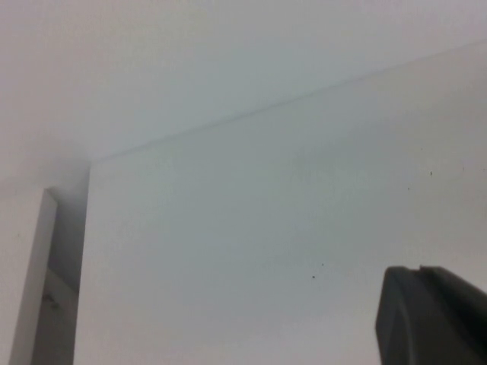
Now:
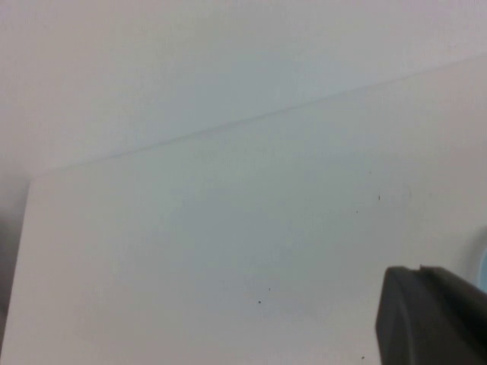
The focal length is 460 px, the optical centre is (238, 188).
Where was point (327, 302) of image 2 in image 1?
[370, 276]
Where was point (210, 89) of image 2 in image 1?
[245, 72]
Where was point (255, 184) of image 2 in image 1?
[294, 164]
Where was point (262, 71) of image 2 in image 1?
[296, 50]
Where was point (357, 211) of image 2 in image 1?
[397, 186]
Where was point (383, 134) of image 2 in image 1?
[421, 106]
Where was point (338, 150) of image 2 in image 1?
[376, 126]
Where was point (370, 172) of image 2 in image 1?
[409, 146]
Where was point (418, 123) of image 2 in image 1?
[458, 93]
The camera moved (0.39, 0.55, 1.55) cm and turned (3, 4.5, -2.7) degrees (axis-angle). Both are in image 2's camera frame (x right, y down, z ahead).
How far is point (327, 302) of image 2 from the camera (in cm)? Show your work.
In image 1: (370, 276)
Lens distortion: small
Without the rotation = (370, 276) rotated by (-3, -4.5, 2.7) degrees = (328, 305)
Parallax in y = 305 - 302 = 3 px, too small to triangulate
Depth ~ 37.2 cm
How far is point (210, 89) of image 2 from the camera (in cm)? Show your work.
In image 1: (245, 72)
Lens distortion: small
Without the rotation = (245, 72) rotated by (-3, -4.5, 2.7) degrees = (214, 97)
Parallax in y = 97 - 89 = 8 px, too small to triangulate
Depth ~ 53.9 cm
